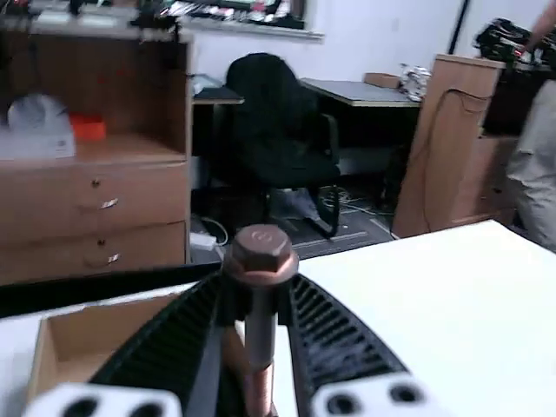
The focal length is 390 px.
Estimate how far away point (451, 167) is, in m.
1.791
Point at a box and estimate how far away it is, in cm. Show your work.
Pixel: (383, 80)
Edges: (364, 78), (398, 81)
Apparent size = sqrt((398 - 364)**2 + (81 - 78)**2) = 34 px
Physical size ~ 20.7 cm
Distance from the camera = focal length * physical size / apparent size = 390 * 20.7 / 34 = 237.4 cm
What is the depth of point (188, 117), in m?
1.097
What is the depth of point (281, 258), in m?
0.114
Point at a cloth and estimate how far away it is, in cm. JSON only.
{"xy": [532, 167], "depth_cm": 156.7}
